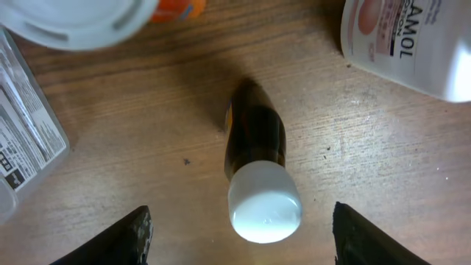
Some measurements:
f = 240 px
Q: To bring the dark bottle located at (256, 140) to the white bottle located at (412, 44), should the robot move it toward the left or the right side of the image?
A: right
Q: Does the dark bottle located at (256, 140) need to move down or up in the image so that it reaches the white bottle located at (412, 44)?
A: up
